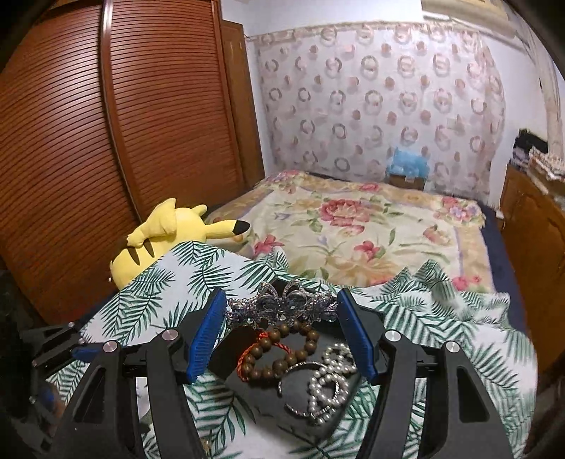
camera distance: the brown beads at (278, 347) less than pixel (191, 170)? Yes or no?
yes
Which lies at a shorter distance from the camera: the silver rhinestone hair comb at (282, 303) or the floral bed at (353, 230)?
The silver rhinestone hair comb is closer.
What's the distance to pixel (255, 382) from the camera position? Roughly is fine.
0.19 metres from the camera.
